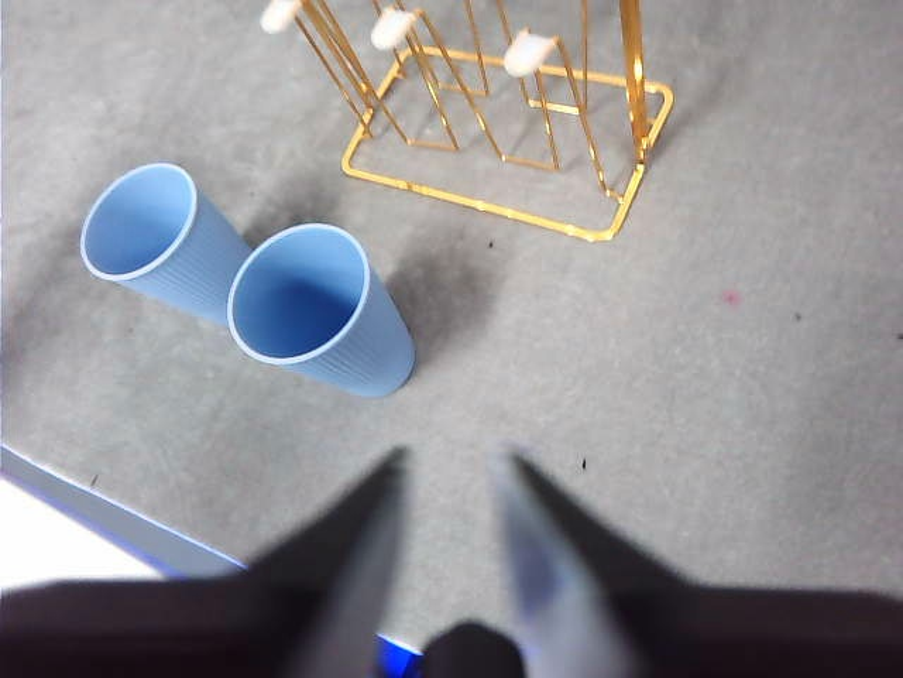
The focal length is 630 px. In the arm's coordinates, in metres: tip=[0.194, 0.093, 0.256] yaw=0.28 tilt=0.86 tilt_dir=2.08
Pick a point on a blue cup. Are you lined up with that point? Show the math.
Blue cup: at (312, 311)
Spot straight below the gripper: (575, 580)
Offset right in the image: about -0.143 m
Offset up in the image: about 0.153 m
Image right, in the arm's axes = (cos(yaw), sin(yaw)) = (cos(0.28), sin(0.28)) = (0.961, 0.276)
Image up, in the arm's axes = (-sin(yaw), cos(yaw)) = (-0.276, 0.961)
Move = offset right * image right + offset up * image up = -0.143 * (0.961, 0.276) + 0.153 * (-0.276, 0.961) = (-0.180, 0.108) m
Goal = tip + move = (0.194, 0.093) + (-0.180, 0.108) = (0.014, 0.201) m
Distance to move = sqrt((-0.180)^2 + 0.108^2) = 0.210 m
Lined up (within 0.02 m)? 0.210 >= 0.02, so no
